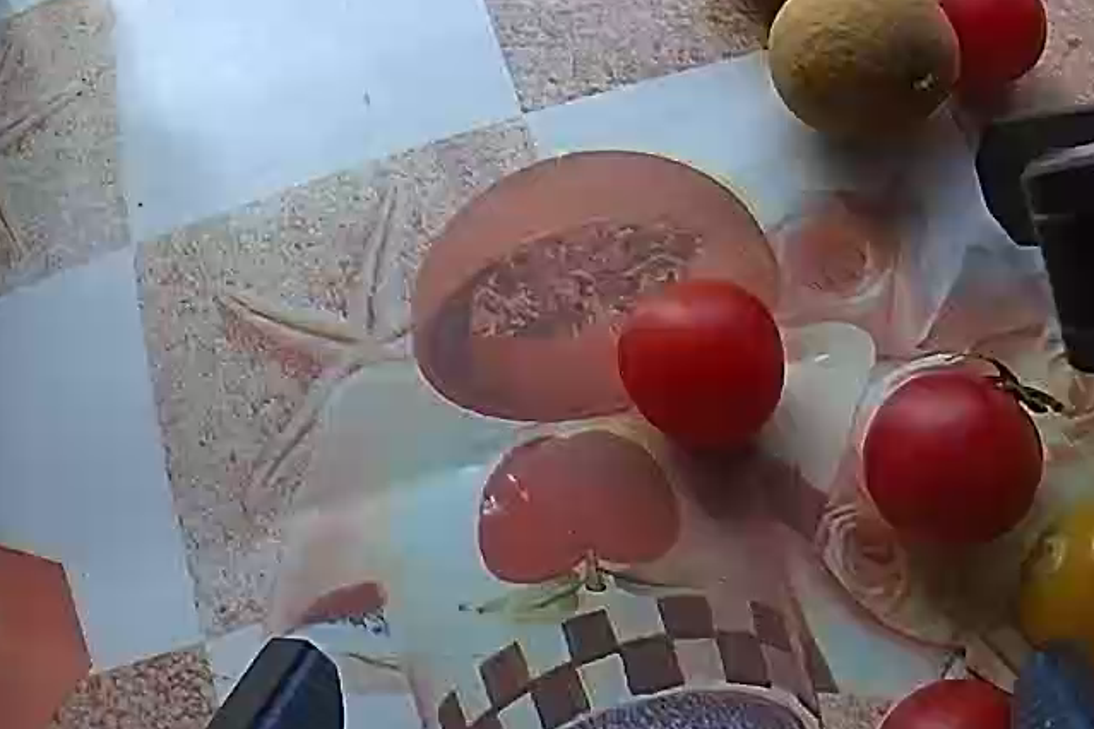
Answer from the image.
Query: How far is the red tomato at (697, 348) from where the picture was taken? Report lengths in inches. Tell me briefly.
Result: The red tomato at (697, 348) lies at roughly 5.2 in from the camera.
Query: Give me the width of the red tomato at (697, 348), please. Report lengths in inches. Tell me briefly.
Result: Edge to edge, the red tomato at (697, 348) spans 0.8 in.
